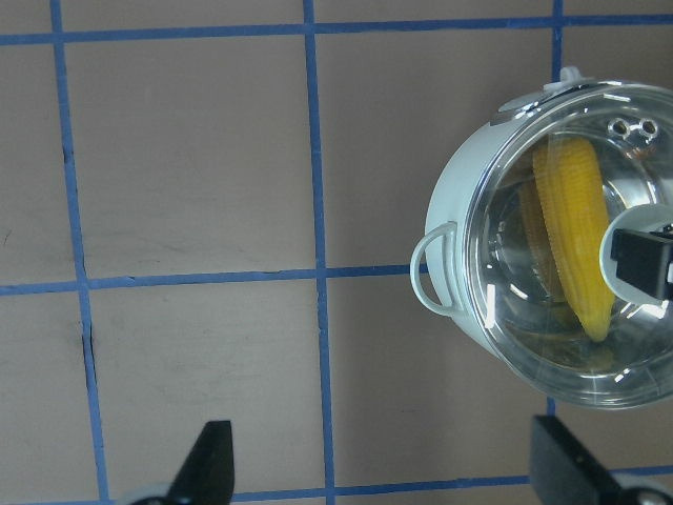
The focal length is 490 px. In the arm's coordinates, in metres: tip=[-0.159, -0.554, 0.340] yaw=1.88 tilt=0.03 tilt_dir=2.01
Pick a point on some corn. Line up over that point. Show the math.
Corn: at (569, 183)
Where the gripper would land: (343, 276)
Gap right in the picture ≈ 0.183 m
Gap up in the picture ≈ 0.089 m
Picture right, in the arm's axes = (cos(yaw), sin(yaw)) = (cos(1.88), sin(1.88)) = (-0.304, 0.953)
Picture up, in the arm's axes = (-sin(yaw), cos(yaw)) = (-0.953, -0.304)
Move = gap right × picture right + gap up × picture up = 0.183 × (-0.304, 0.953) + 0.089 × (-0.953, -0.304) = (-0.140, 0.147) m
New position = tip + move = (-0.159, -0.554) + (-0.140, 0.147) = (-0.299, -0.407) m
Distance to move = √((-0.140)² + 0.147²) = 0.203 m
Lined up already (within 0.02 m)? 0.203 ≥ 0.02, so no
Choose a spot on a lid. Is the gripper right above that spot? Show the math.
Lid: at (569, 242)
Where the gripper would land: (343, 276)
Gap right in the picture ≈ 0.188 m
Gap up in the picture ≈ 0.040 m
Picture right, in the arm's axes = (cos(yaw), sin(yaw)) = (cos(1.88), sin(1.88)) = (-0.304, 0.953)
Picture up, in the arm's axes = (-sin(yaw), cos(yaw)) = (-0.953, -0.304)
Move = gap right × picture right + gap up × picture up = 0.188 × (-0.304, 0.953) + 0.040 × (-0.953, -0.304) = (-0.095, 0.167) m
New position = tip + move = (-0.159, -0.554) + (-0.095, 0.167) = (-0.254, -0.387) m
Distance to move = √((-0.095)² + 0.167²) = 0.192 m
Lined up (within 0.02 m)? 0.192 ≥ 0.02, so no
